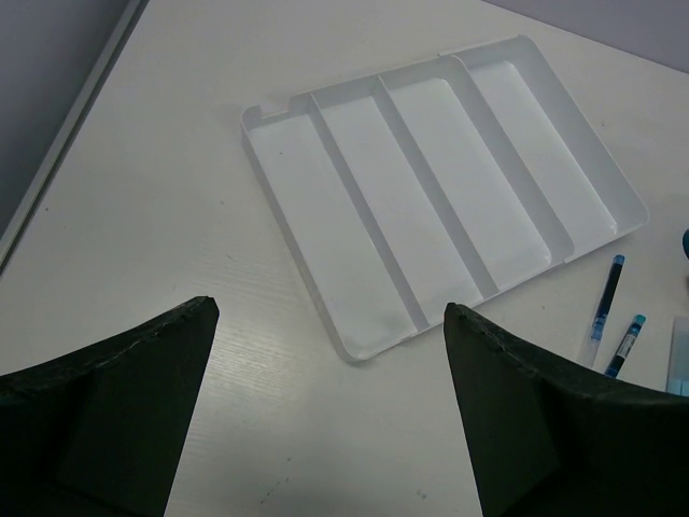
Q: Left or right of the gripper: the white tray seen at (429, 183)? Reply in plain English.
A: Measured against the claw, the white tray seen at (429, 183) lies right.
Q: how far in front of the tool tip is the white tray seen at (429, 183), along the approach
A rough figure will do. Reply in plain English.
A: The approach-axis offset between the TCP and the white tray seen at (429, 183) is 27 cm.
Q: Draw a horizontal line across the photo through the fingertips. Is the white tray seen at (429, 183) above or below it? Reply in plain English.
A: In the photo, the white tray seen at (429, 183) is above the fingertips.
